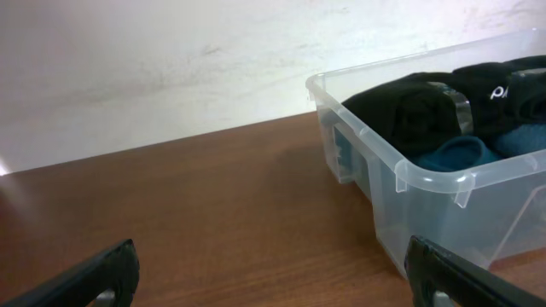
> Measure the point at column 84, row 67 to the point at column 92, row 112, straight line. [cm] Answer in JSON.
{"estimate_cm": 9.2}
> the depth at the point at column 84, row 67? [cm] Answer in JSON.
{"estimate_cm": 54.1}
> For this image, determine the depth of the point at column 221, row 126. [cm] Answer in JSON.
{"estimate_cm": 63.3}
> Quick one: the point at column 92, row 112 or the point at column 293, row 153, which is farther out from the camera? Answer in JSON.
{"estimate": "point at column 92, row 112"}
